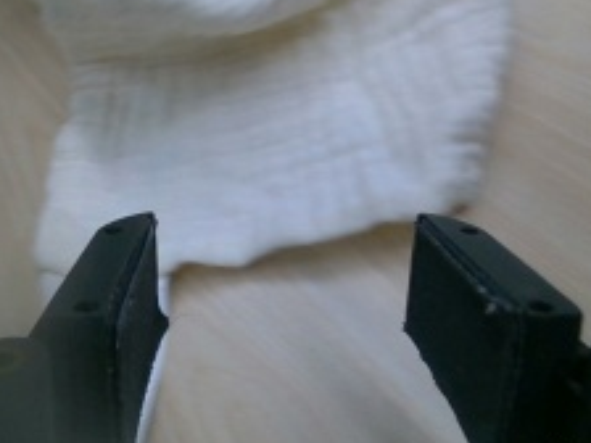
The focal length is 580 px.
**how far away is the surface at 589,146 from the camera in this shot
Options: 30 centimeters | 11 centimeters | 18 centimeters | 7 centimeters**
18 centimeters

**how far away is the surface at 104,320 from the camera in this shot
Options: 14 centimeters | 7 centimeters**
7 centimeters

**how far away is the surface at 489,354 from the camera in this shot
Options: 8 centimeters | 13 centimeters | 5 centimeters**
8 centimeters

